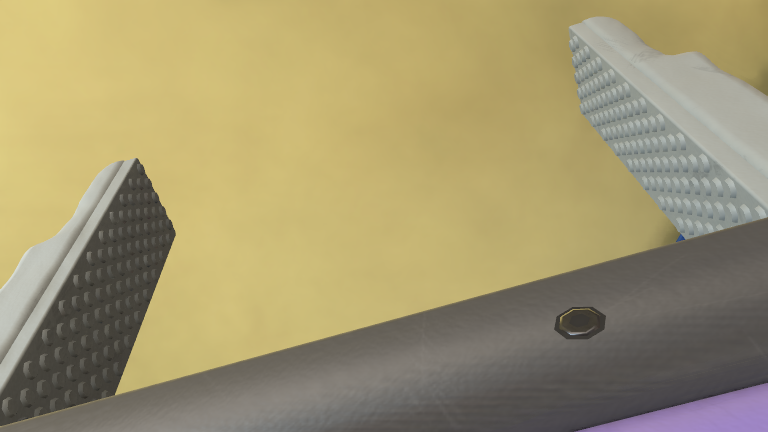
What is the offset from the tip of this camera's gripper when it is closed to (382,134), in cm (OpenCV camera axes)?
(0.4, -9.1, 81.1)

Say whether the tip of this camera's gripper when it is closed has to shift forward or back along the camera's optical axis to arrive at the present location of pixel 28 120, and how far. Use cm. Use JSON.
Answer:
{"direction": "forward", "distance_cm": 59.4}

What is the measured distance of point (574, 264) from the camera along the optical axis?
1172mm

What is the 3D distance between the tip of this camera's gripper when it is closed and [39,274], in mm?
82

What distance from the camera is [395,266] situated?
3.298 ft

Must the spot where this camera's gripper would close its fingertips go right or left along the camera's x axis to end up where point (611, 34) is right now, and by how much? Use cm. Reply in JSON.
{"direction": "right", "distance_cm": 5.6}

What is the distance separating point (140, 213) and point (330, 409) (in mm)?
120

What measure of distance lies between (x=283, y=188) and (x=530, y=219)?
41.2cm

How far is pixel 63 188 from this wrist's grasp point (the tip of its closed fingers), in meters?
0.702

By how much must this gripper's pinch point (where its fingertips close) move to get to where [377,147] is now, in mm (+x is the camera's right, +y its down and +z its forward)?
(-3, -73, 807)

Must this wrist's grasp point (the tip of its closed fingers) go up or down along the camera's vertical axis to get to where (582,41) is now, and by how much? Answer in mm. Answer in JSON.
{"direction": "up", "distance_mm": 19}

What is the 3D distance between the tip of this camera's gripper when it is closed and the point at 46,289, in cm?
8.3

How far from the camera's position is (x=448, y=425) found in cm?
6.2

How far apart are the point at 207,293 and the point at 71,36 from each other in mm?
329

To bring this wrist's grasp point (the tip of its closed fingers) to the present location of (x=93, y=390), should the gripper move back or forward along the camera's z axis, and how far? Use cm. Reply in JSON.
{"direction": "back", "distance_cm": 5.1}

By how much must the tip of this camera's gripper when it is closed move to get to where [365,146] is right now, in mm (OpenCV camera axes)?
(-19, -74, 798)

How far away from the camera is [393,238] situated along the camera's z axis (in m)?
1.004

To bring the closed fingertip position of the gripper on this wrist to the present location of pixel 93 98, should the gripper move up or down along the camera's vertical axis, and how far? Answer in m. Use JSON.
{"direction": "up", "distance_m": 0.111}

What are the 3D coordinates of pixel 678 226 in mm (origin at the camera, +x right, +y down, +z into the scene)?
(53, 2, 130)

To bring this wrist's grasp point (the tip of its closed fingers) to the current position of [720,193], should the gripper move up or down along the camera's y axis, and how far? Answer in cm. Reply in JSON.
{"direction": "down", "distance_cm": 1.7}
